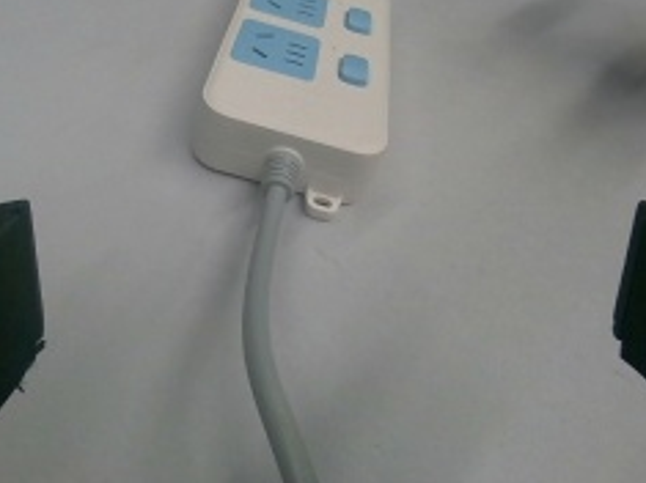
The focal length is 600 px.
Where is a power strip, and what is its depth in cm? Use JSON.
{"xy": [298, 78], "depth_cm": 23.4}
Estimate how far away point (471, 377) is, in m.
0.191
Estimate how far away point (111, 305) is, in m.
0.182
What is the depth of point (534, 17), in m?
0.391
